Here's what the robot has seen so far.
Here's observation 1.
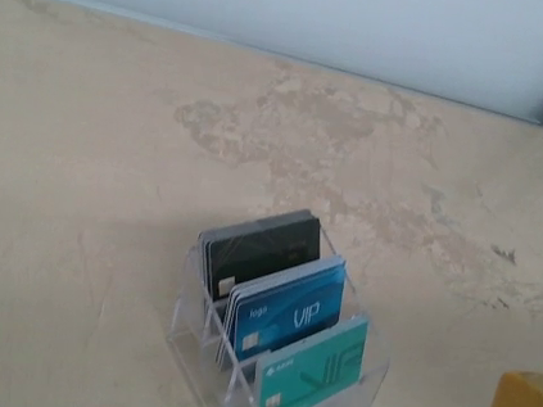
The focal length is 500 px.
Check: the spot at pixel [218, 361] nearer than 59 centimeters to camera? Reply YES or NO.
YES
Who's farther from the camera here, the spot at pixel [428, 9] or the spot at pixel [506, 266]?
the spot at pixel [428, 9]
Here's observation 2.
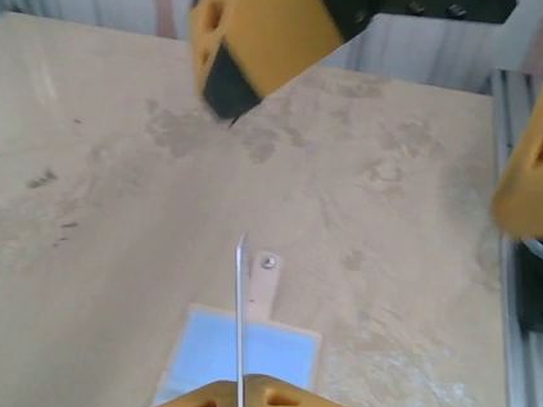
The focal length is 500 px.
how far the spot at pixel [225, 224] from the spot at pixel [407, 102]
about 30.2 centimeters
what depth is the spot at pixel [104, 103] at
about 58.5 centimeters
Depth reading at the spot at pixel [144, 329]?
about 37.3 centimeters
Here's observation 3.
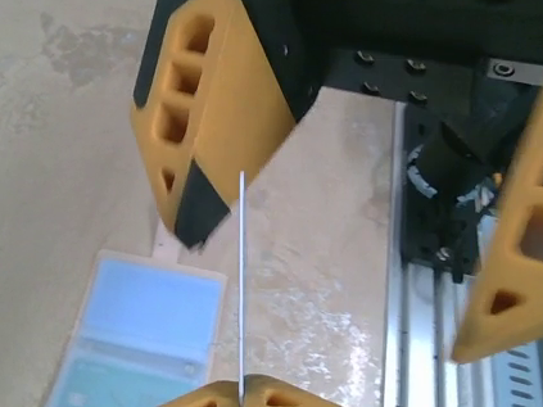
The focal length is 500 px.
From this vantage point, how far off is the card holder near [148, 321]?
about 36.4 centimeters
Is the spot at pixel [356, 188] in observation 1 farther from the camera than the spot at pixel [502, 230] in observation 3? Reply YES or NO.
YES
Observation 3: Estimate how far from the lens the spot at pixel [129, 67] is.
about 50.9 centimeters
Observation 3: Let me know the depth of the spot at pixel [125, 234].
about 40.5 centimeters
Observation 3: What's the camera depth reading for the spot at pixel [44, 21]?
about 52.0 centimeters
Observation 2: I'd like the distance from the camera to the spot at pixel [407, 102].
about 62.5 centimeters
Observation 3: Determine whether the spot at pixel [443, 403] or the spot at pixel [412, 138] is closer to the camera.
the spot at pixel [443, 403]
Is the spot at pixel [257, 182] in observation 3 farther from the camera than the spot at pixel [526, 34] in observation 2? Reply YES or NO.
NO
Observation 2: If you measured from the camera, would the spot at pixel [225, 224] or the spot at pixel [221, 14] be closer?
the spot at pixel [221, 14]
